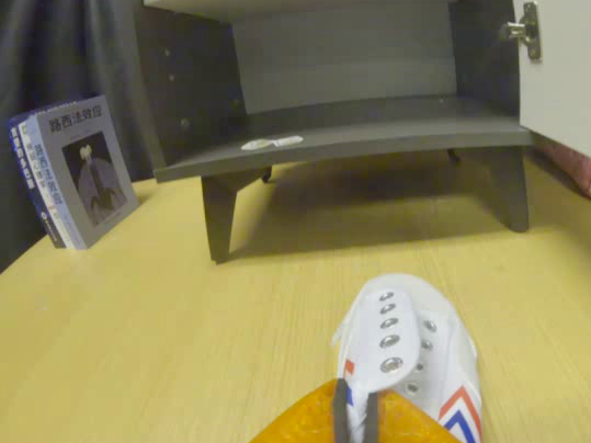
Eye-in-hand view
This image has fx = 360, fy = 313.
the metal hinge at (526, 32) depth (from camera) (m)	0.212
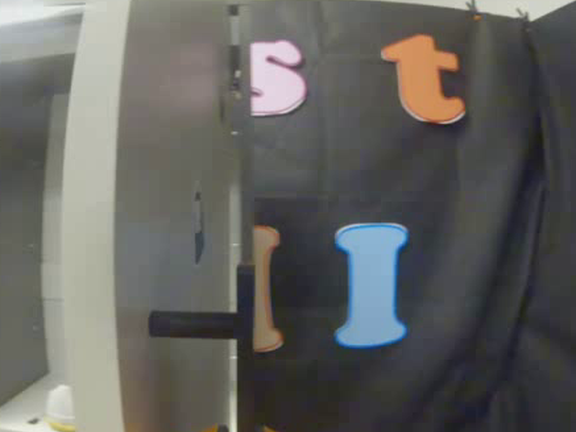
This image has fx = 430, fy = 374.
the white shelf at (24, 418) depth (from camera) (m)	0.446
